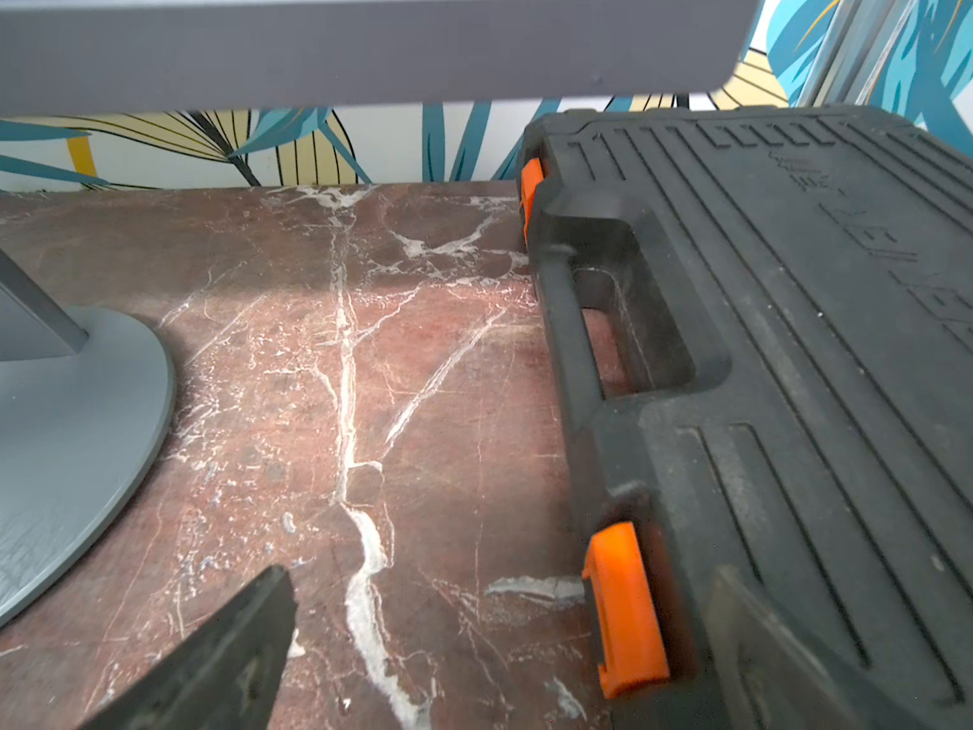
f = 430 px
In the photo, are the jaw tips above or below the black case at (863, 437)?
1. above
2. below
2
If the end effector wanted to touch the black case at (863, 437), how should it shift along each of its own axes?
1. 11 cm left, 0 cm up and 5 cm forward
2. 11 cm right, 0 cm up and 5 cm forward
2
